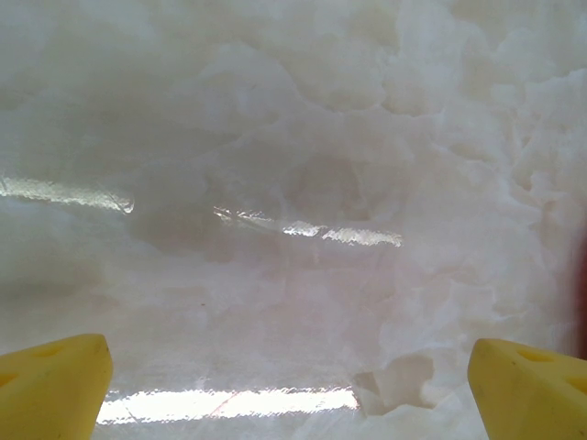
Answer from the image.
(1) distance the glossy pale marbled tabletop at (303, 137) and point (227, 269)
(1) 12.4 centimeters
(2) 8.2 centimeters
(3) 3.6 centimeters
(4) 5.5 centimeters
Solution: 4
(2) Find the real distance, not the image one, between point (354, 180) and point (280, 386).
(1) 5.2 centimeters
(2) 8.5 centimeters
Solution: 2
(3) Which of the two, point (479, 102) or the glossy pale marbled tabletop at (303, 137), is further from the camera?
(1) the glossy pale marbled tabletop at (303, 137)
(2) point (479, 102)
Solution: 2
(4) Is point (227, 269) farther from the camera than point (524, 34), or is it the other way around?
(1) point (524, 34)
(2) point (227, 269)
Solution: 1
(5) Point (280, 386) and point (94, 278): which one is nearer to the camera?
(1) point (280, 386)
(2) point (94, 278)
Solution: 2
(6) Given 20 centimeters, is point (354, 180) nearer the camera than that?
(1) Yes
(2) No
Solution: 1
(7) How far does the camera sit from point (268, 337)?
(1) 52.9 centimeters
(2) 6.9 centimeters
(3) 13.6 centimeters
(4) 26.8 centimeters
Solution: 3
